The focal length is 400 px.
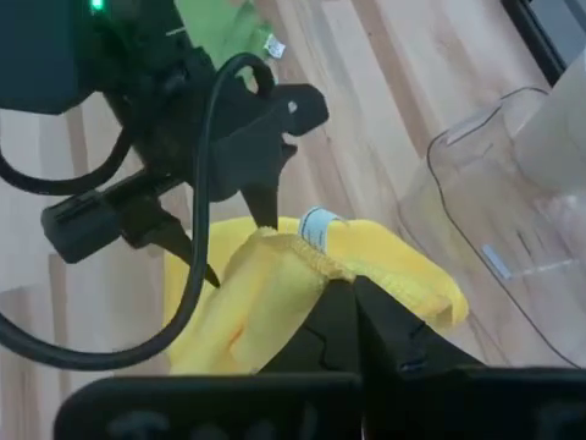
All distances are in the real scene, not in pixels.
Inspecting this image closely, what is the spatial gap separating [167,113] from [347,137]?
11.05 inches

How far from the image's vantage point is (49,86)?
142 millimetres

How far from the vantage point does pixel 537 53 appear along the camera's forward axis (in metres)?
0.529

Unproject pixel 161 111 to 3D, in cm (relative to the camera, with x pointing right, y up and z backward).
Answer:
(-6.8, 5.6, -21.0)

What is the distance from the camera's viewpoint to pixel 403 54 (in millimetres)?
513

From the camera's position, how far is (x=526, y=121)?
0.456 meters

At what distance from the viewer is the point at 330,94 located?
478 millimetres

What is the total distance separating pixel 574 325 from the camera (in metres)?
0.398

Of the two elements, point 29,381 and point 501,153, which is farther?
point 501,153

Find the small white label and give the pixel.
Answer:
(318, 226)

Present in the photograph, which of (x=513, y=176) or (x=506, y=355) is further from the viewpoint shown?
(x=513, y=176)

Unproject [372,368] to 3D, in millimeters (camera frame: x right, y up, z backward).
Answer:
(16, -29, -77)

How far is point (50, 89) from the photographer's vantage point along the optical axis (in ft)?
0.470

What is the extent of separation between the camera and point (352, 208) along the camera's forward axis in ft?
1.393

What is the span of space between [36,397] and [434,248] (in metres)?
0.390

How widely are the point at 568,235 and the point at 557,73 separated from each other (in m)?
0.223

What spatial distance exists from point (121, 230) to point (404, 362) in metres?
0.186

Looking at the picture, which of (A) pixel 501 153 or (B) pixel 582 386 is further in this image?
(A) pixel 501 153
